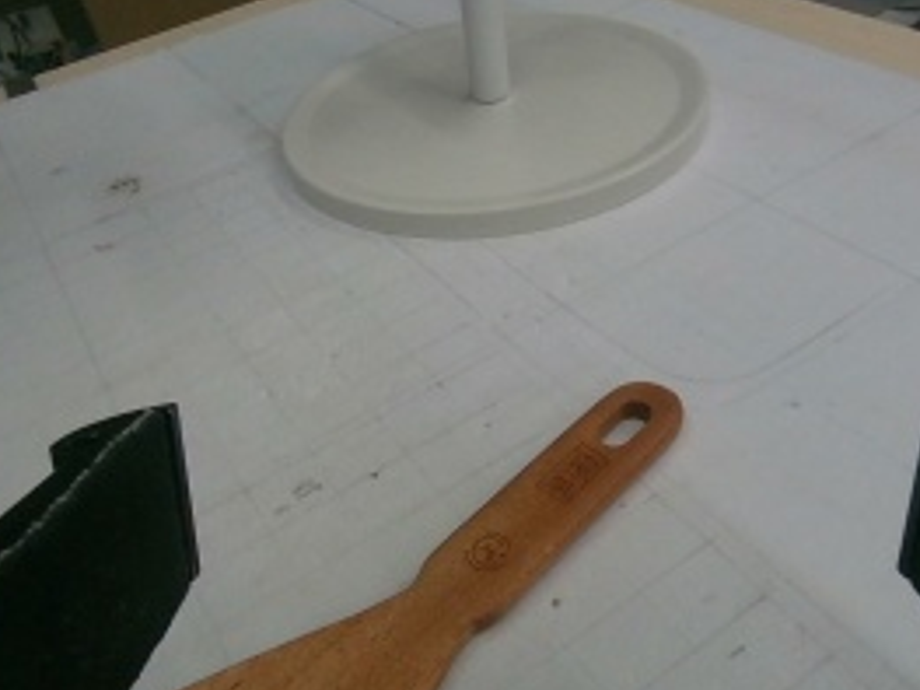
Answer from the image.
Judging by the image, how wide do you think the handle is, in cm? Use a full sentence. Edge to edge, the handle spans 2 centimetres.
